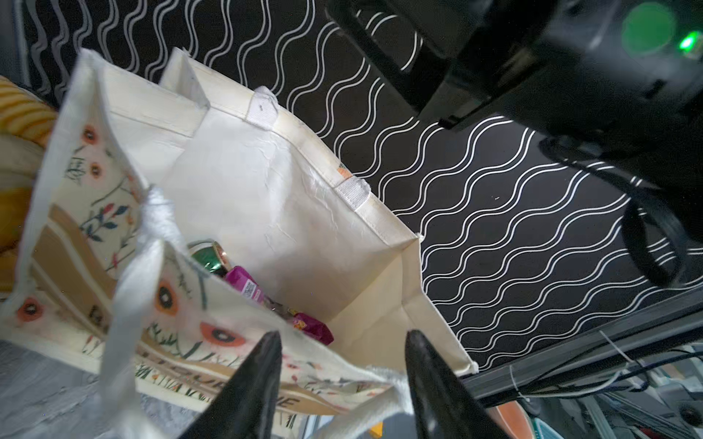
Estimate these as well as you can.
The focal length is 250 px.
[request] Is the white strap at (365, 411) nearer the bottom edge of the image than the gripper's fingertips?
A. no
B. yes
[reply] B.
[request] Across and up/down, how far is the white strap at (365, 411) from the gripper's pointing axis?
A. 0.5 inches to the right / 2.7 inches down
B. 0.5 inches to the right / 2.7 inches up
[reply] A.
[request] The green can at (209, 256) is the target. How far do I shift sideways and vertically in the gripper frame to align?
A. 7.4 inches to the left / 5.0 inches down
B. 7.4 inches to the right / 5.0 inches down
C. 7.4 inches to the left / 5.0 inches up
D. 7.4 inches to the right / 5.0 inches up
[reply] A.
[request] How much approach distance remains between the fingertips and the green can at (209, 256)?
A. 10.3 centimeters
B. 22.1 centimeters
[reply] B.
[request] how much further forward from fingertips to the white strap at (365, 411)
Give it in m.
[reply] 0.013 meters
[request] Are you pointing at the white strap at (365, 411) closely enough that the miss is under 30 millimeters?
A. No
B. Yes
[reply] A.
